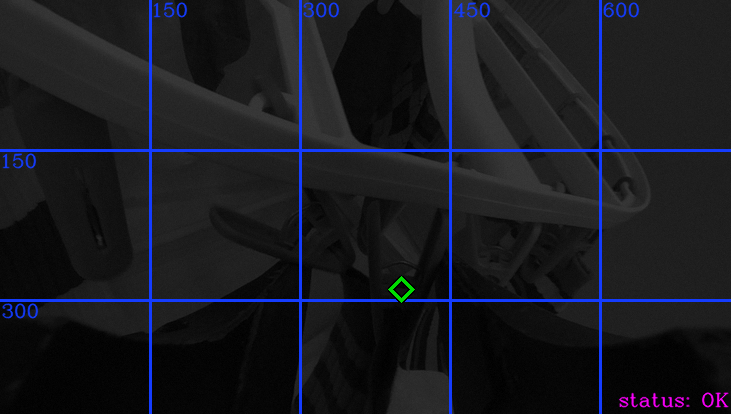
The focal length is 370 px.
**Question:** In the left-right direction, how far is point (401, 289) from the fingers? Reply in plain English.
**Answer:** About 1.0cm to the right.

